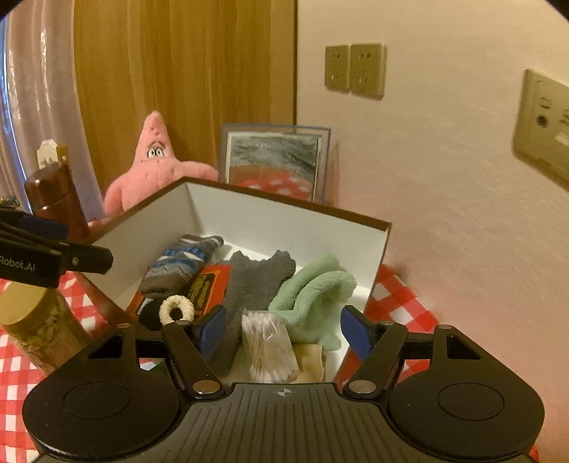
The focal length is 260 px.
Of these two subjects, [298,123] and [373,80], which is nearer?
[373,80]

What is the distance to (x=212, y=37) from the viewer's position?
42.4 centimetres

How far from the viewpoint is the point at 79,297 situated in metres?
0.354

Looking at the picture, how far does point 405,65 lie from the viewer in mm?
266

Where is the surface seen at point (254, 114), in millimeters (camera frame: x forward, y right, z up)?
(573, -68, 312)

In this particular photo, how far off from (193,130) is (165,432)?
24.04 inches

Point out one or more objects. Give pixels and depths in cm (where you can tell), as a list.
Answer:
- cream hair ring [177, 309]
- nut jar [39, 331]
- grey towel [256, 281]: 32.8 cm

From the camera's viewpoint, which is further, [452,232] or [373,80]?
[373,80]

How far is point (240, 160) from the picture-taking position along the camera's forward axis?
50.8cm

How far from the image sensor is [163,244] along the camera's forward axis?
419 mm

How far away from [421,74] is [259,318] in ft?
1.128

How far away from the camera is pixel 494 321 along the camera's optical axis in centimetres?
23.0

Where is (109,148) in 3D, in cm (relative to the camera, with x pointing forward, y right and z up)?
(47.7, -39.2, 22.2)

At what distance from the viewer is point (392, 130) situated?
337 millimetres

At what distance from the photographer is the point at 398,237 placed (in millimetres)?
384

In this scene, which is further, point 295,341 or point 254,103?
point 254,103

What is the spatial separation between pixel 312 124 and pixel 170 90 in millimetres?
327

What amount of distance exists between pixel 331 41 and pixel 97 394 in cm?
55.9
